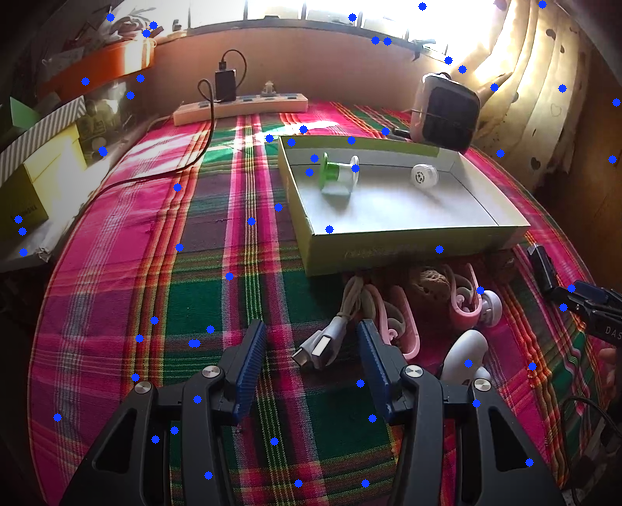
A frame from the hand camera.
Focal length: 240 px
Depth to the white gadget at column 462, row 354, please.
Approximately 9.6 cm.
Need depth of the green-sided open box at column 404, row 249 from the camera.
Approximately 14.9 cm.
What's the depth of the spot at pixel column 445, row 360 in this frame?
Approximately 9.8 cm.
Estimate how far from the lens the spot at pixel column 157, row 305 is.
Approximately 12.8 cm.
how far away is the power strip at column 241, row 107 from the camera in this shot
Approximately 35.1 cm.
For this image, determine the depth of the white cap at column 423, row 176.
Approximately 22.2 cm.
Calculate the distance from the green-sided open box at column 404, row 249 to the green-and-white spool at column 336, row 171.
Approximately 9.2 cm.
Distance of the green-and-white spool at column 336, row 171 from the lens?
Approximately 19.3 cm.
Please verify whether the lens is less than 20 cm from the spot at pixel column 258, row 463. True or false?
True.
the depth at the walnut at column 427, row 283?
Approximately 12.6 cm.
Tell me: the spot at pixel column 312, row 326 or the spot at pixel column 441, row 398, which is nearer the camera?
The spot at pixel column 441, row 398.
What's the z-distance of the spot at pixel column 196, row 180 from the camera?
Approximately 21.3 cm.
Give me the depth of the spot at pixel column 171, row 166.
Approximately 23.1 cm.
